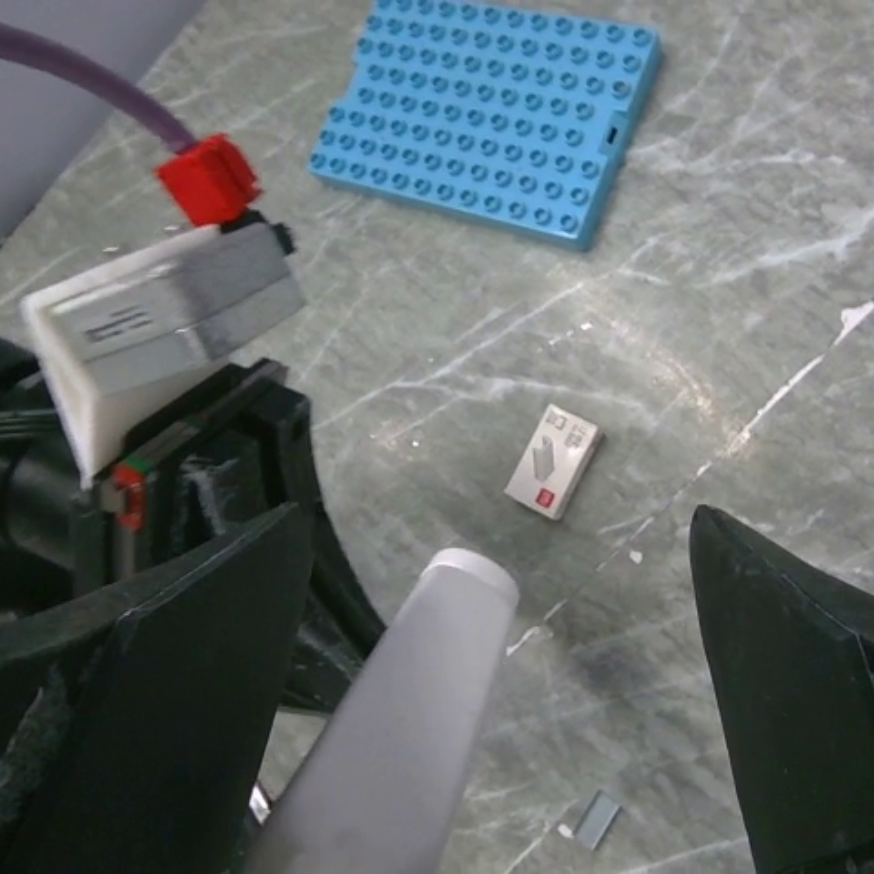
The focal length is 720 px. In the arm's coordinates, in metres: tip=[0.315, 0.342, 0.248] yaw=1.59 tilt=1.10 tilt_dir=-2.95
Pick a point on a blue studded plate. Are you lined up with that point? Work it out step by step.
Blue studded plate: pixel (487, 113)
Going straight down, the gripper lands at: (664, 554)
Error right in the image: about -0.089 m
Error up in the image: about 0.253 m
Image right, in the arm's axes = (cos(yaw), sin(yaw)) = (cos(1.59), sin(1.59)) = (-0.019, 1.000)
Image up, in the arm's axes = (-sin(yaw), cos(yaw)) = (-1.000, -0.019)
Move = error right * image right + error up * image up = -0.089 * (-0.019, 1.000) + 0.253 * (-1.000, -0.019) = (-0.251, -0.094) m
New position = tip + move = (0.315, 0.342) + (-0.251, -0.094) = (0.064, 0.248) m
Length of the move = sqrt((-0.251)^2 + (-0.094)^2) = 0.268 m
Lined up (within 0.02 m)? 0.268 >= 0.02, so no
